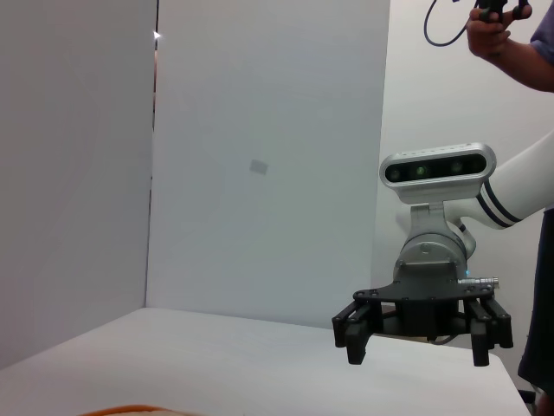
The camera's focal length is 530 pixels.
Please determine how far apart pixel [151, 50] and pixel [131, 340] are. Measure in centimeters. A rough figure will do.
The distance is about 48 cm.

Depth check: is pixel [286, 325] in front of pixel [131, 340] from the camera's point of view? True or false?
false

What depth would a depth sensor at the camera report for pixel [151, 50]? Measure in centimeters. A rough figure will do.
The camera is 90 cm from pixel [151, 50].

